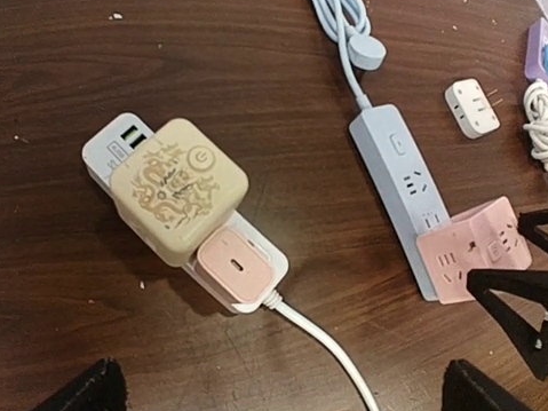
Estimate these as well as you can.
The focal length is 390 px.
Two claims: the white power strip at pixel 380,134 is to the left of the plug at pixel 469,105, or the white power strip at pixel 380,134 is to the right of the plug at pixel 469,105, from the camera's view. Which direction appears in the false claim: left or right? Right
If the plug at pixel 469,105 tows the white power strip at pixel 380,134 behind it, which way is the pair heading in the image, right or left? Right
